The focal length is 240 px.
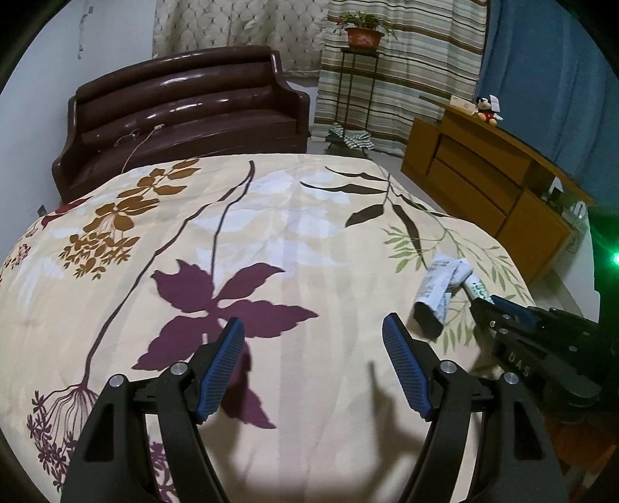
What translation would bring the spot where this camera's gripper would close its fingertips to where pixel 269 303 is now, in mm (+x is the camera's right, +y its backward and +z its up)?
(-30, -29, 5)

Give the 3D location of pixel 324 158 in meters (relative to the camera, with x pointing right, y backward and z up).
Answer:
(0.019, -0.387, 0.177)

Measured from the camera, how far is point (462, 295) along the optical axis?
0.602 feet

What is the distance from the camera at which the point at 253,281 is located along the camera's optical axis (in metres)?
0.17

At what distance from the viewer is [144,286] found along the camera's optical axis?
15.6 centimetres

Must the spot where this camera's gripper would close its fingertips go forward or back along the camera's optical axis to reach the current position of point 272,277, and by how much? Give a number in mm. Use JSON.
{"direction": "forward", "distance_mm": 45}

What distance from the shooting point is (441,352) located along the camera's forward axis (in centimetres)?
14.4

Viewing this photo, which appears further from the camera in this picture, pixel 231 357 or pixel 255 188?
pixel 255 188

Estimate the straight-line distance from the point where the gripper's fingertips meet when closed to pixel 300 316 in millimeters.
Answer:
27

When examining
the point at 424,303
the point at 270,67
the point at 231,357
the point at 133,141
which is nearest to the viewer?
the point at 231,357

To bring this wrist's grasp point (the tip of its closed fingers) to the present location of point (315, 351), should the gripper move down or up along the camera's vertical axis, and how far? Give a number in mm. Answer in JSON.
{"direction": "down", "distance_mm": 22}

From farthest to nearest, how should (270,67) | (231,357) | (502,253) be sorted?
(270,67), (502,253), (231,357)

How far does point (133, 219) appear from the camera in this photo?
0.703ft

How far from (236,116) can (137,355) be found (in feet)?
6.01

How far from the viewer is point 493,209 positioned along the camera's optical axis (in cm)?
101.4

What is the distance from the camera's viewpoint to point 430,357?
79 millimetres

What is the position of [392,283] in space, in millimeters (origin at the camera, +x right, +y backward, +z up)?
(64, -185, -18)

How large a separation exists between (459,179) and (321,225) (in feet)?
4.67

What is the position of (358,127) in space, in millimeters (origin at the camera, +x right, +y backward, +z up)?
(392, -1802, 1150)

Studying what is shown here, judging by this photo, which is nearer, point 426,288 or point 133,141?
point 426,288

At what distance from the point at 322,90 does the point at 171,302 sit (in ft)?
7.54

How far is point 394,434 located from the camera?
0.10 metres

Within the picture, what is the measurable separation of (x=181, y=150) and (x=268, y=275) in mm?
1427

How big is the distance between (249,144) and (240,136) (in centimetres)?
9.8

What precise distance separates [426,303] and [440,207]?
1.58 meters

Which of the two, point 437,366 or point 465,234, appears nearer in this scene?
point 437,366

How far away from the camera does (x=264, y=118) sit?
148.3 cm
